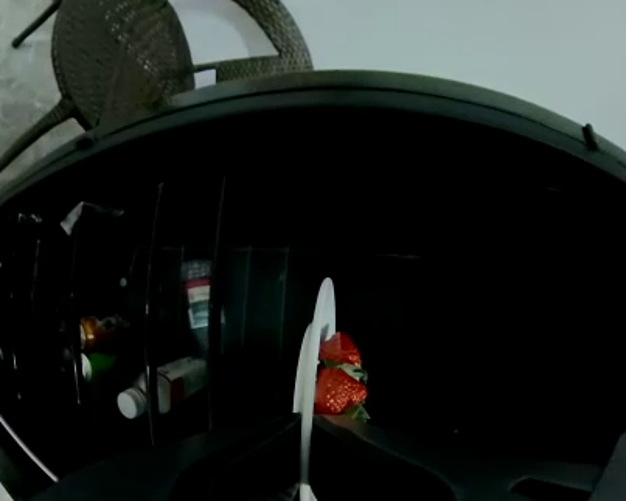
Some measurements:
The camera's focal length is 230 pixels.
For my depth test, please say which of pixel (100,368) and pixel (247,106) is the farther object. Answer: pixel (100,368)
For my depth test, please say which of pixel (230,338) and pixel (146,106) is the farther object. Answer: pixel (230,338)
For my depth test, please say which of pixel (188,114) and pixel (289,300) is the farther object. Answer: pixel (289,300)
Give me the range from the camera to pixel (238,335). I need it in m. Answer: 0.383 metres
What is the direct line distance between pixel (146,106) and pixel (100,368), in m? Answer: 0.459 metres
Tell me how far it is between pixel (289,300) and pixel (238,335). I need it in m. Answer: 0.114 metres
